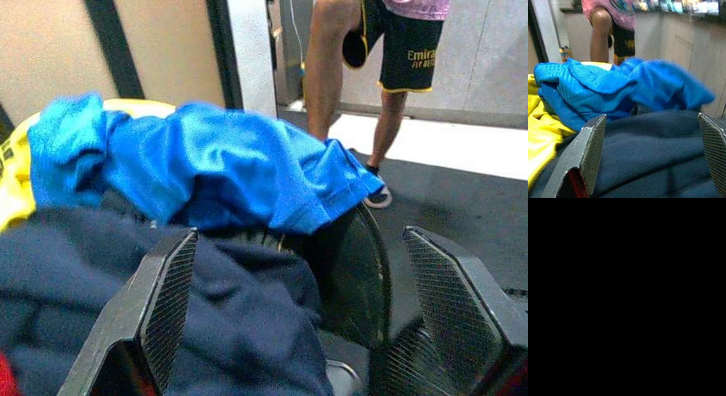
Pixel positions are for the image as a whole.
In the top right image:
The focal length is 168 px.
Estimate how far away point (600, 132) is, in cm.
9.4
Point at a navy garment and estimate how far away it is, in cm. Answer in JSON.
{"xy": [662, 152], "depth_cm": 16.0}
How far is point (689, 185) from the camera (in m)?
0.162
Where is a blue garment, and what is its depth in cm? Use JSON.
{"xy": [605, 86], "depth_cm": 20.9}
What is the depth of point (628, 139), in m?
0.180
